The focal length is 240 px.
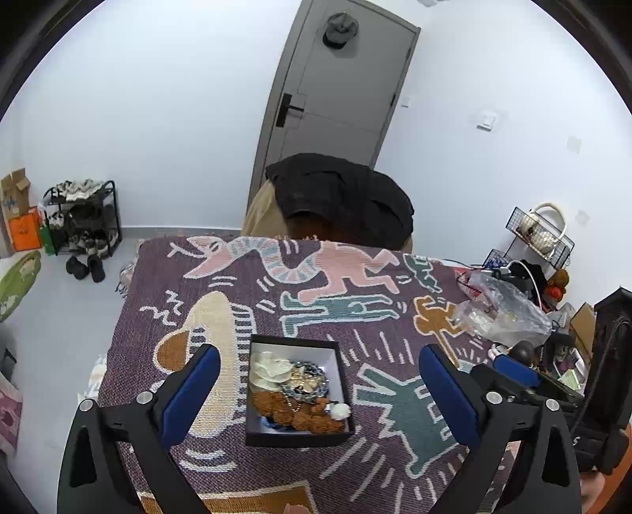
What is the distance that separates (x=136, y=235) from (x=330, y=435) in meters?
1.953

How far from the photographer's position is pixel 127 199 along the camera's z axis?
1272 millimetres

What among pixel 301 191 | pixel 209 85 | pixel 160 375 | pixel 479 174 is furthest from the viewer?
pixel 209 85

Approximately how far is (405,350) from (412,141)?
1.436m

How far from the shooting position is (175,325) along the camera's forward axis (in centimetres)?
29.5

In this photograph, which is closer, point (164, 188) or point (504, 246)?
point (504, 246)

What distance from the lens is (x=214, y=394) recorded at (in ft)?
0.787

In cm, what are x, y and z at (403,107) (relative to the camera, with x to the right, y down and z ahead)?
(60.5, -119.3, 135.4)

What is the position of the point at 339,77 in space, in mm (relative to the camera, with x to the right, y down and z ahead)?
(138, -1300, 1207)

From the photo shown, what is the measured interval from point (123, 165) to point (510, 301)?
2.061 metres

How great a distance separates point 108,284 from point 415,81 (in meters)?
2.432

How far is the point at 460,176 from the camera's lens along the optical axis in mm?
1016

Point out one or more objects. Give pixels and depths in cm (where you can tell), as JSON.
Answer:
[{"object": "grey door", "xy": [335, 90], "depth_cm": 127.2}, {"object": "small open box", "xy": [298, 389], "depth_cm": 25.7}, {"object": "purple woven cloth", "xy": [245, 284], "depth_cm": 40.2}, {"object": "crumpled clear plastic bag", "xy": [499, 306]}, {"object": "draped chair", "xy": [339, 197], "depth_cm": 67.8}]

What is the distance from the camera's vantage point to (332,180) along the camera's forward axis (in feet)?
2.147

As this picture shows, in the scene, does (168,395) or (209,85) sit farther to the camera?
(209,85)

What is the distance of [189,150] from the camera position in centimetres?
126.1

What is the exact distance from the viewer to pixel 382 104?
4.633ft

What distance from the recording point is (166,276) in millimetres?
355
